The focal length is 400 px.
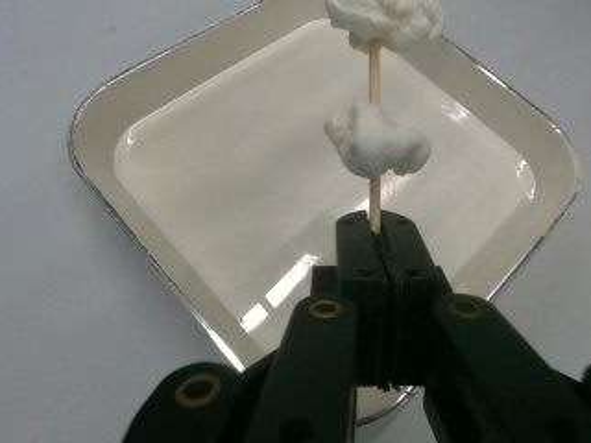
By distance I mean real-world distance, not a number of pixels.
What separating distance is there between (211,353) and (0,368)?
63 millimetres

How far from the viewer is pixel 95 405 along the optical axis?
0.417 feet

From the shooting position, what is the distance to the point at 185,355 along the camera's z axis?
13.3cm

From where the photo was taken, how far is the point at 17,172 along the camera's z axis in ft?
0.524

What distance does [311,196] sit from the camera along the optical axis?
15.6 cm

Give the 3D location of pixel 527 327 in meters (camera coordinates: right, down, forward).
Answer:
(0.084, 0.039, 0.138)

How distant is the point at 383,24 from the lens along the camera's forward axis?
105mm

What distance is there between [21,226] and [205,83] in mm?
89

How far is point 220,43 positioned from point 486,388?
0.544ft

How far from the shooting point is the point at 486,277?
0.143 meters

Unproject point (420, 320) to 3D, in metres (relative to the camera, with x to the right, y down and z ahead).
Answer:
(0.024, 0.019, 0.076)

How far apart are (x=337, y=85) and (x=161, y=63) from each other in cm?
7.3

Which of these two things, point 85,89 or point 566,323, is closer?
point 566,323

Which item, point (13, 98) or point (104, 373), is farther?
point (13, 98)

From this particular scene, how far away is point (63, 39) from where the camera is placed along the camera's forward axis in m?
0.188

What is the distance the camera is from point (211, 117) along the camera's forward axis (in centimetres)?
17.0

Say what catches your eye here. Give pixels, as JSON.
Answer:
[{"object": "thin wooden skewer", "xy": [373, 189]}]

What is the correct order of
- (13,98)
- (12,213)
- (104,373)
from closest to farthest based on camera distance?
(104,373)
(12,213)
(13,98)
